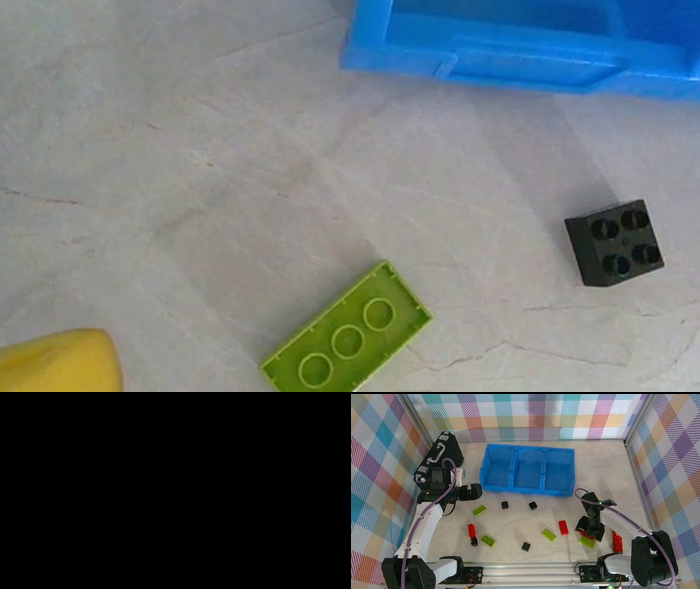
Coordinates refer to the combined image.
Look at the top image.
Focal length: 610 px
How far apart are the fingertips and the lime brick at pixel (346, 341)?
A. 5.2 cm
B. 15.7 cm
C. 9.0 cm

B

